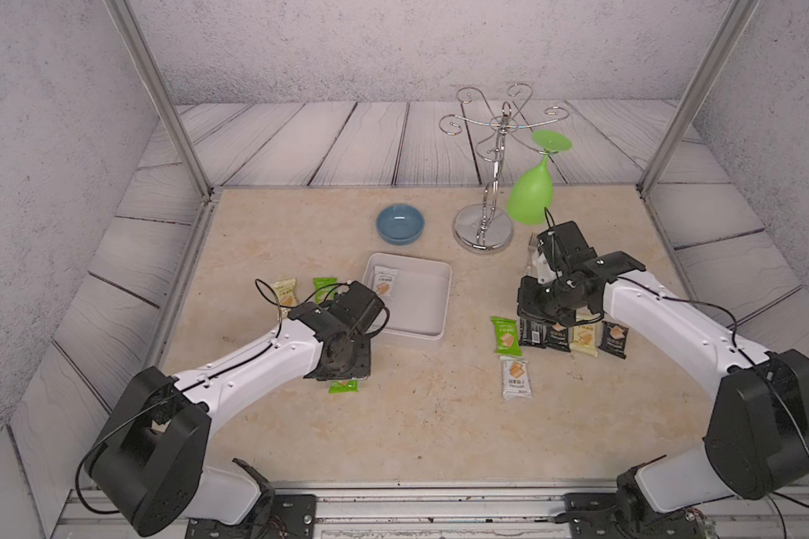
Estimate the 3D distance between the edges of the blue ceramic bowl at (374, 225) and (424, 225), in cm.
11.9
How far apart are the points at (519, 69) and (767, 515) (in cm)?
91.7
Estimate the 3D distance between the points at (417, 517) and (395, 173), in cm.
78.1
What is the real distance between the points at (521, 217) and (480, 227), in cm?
20.4
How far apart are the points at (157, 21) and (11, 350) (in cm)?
64.8
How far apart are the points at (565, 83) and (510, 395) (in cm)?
68.1
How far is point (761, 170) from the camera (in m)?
0.885
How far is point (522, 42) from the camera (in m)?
0.979
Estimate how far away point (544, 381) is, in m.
0.902
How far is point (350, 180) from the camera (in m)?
1.266
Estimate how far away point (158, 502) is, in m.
0.418
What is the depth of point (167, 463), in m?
0.418
